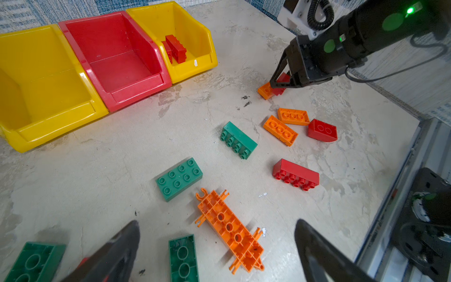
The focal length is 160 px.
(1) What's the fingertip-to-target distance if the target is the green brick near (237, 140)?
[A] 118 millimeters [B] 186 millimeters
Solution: [B]
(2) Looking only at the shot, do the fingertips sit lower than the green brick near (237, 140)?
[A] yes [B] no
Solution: [A]
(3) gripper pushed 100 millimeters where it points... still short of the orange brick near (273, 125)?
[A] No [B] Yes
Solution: [B]
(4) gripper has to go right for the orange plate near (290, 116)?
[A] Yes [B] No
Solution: [A]
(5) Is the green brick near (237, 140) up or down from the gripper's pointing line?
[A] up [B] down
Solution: [B]
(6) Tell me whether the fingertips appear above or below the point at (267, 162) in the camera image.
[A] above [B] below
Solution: [B]
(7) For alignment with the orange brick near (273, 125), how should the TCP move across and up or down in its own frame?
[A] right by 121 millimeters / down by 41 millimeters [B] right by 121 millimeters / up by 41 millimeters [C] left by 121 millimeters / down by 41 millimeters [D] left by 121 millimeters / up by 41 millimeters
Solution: [A]
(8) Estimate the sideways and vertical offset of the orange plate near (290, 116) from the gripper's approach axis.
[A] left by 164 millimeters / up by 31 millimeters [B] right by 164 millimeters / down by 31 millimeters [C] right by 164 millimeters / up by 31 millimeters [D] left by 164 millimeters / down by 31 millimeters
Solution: [B]
